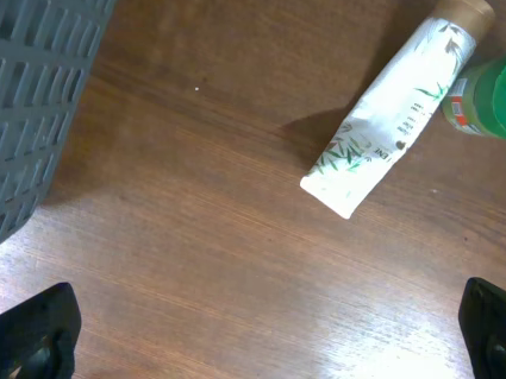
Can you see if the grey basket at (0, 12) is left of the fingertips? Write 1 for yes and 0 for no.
1

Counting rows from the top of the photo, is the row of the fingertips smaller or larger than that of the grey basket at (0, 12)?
larger

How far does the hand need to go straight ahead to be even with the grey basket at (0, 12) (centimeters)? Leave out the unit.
11.9

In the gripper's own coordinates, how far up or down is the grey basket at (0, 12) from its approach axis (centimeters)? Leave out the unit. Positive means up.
5.8

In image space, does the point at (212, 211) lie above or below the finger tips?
above

